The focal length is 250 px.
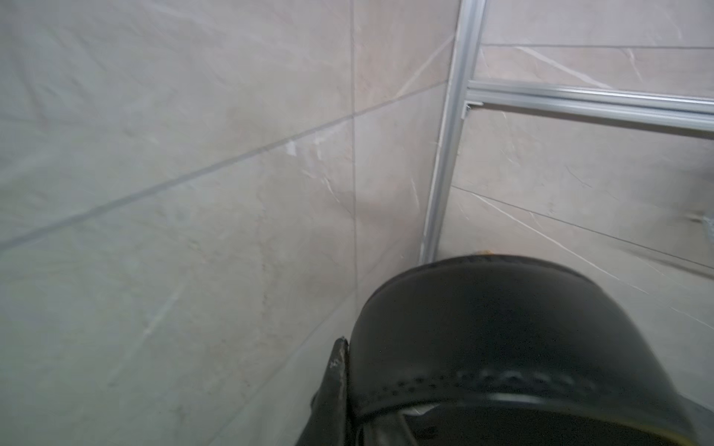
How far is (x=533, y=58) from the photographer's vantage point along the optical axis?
38.7 cm

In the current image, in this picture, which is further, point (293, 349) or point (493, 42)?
point (493, 42)

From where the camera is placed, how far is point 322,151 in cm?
25.6

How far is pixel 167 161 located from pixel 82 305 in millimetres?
91

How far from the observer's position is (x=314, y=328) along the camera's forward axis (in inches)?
13.64

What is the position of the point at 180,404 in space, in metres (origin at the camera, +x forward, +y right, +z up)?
(0.217, -0.153, -0.157)

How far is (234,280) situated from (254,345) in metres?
0.087

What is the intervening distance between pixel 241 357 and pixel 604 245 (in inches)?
22.73

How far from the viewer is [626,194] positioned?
38.5 cm

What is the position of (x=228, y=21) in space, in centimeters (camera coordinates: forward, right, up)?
(15.5, -8.0, 11.1)

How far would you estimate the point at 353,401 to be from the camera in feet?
0.208

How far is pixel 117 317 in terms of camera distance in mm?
159

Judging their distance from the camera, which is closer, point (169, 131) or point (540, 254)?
point (169, 131)

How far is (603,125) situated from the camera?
14.53 inches

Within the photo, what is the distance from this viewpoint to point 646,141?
13.73 inches

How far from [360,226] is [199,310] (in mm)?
212

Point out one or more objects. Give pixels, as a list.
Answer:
- belt [501,327]

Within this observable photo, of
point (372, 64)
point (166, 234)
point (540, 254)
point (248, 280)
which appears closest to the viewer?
point (166, 234)
